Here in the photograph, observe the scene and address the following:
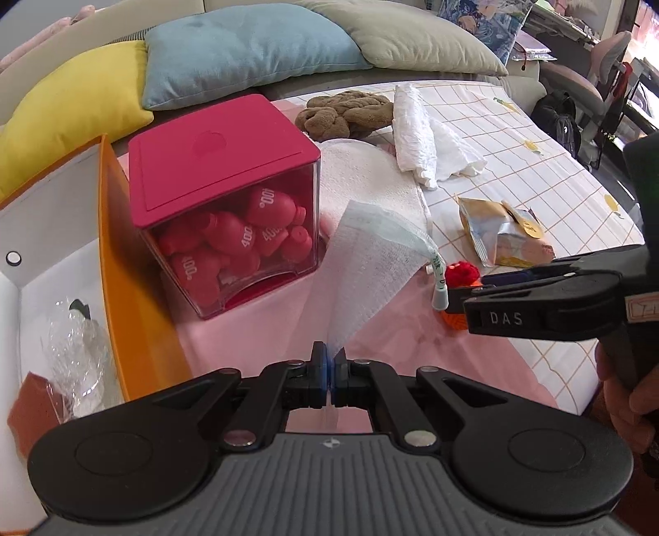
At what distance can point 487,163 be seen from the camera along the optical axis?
0.373m

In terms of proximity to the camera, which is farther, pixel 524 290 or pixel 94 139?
pixel 94 139

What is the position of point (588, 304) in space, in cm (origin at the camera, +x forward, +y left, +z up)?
(9.3, -10.6, -1.2)

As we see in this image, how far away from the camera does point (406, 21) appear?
1.627ft

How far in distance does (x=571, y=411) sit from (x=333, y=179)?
319 mm

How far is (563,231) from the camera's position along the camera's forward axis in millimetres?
313

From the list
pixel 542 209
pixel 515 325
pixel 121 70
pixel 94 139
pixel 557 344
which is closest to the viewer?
pixel 515 325

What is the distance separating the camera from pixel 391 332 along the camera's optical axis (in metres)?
0.237

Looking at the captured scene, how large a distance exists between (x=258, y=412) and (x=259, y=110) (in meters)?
0.210

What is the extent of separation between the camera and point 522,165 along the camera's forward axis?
0.381m

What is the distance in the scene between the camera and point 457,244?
289mm

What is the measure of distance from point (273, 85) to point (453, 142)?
36.3cm

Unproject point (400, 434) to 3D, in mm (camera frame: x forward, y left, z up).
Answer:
(60, -15, -35)

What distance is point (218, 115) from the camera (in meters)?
0.199

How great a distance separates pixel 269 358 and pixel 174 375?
0.076 meters

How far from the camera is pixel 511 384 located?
0.695 feet

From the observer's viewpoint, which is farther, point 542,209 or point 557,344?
point 542,209

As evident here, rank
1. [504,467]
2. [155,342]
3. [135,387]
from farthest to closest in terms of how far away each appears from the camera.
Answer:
[155,342] > [135,387] > [504,467]

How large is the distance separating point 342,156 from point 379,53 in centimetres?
35.5

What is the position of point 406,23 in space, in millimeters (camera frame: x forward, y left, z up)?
(490, -166, 553)

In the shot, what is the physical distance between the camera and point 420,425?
6.4 cm

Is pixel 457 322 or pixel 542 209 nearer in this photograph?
pixel 457 322

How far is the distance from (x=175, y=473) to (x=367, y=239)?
11.7cm
